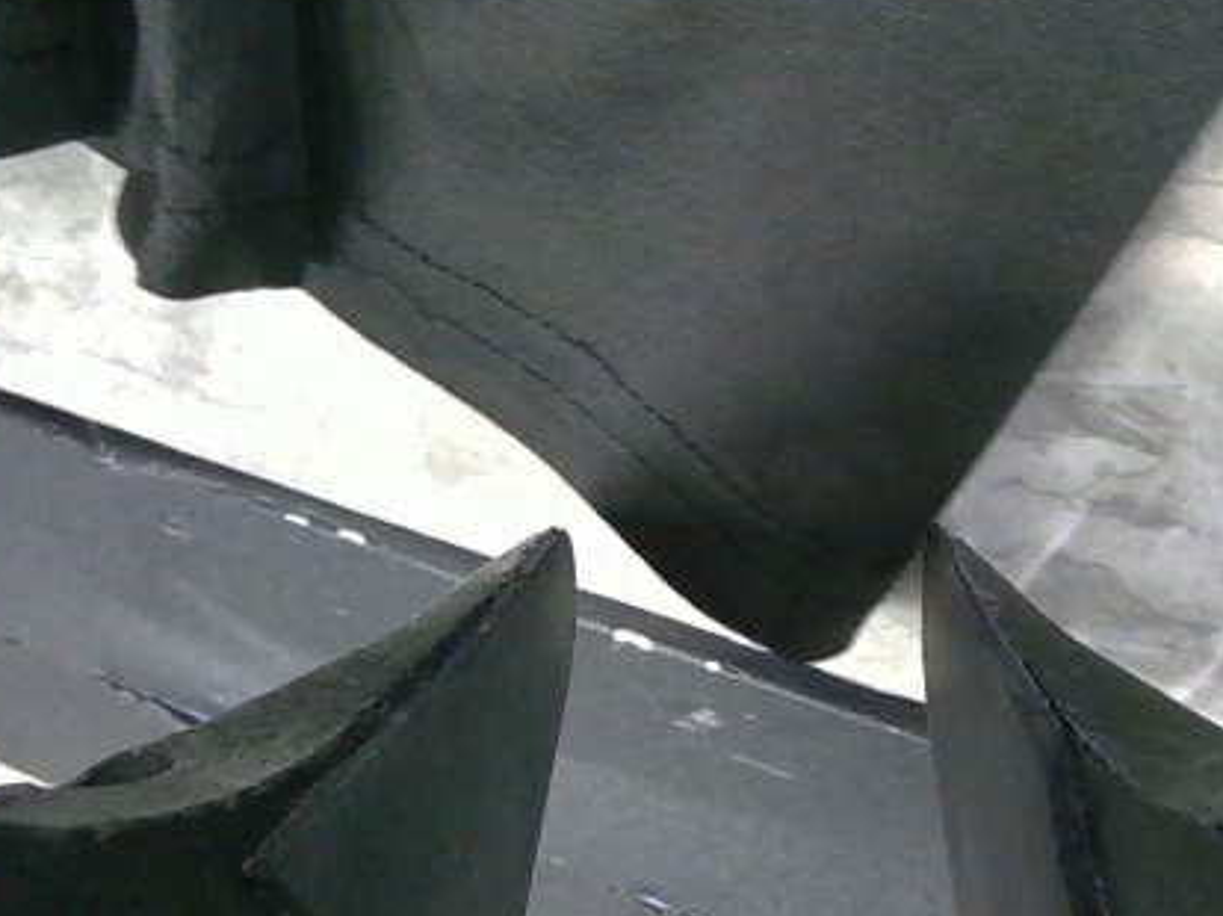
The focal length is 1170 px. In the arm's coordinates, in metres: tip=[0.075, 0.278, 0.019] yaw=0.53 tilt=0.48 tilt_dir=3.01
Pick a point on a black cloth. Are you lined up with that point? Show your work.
Black cloth: pixel (713, 87)
Spot straight below the gripper: (767, 532)
Error right in the picture ≈ -0.006 m
Error up in the picture ≈ 0.059 m
Picture right, in the arm's axes = (cos(yaw), sin(yaw)) = (cos(0.53), sin(0.53)) = (0.863, 0.506)
Picture up, in the arm's axes = (-sin(yaw), cos(yaw)) = (-0.506, 0.863)
Move = error right * picture right + error up * picture up = -0.006 * (0.863, 0.506) + 0.059 * (-0.506, 0.863) = (-0.035, 0.048) m
Goal = tip + move = (0.075, 0.278) + (-0.035, 0.048) = (0.040, 0.326) m
Distance to move = sqrt((-0.035)^2 + 0.048^2) = 0.059 m
Lined up (within 0.02 m)? 0.059 >= 0.02, so no
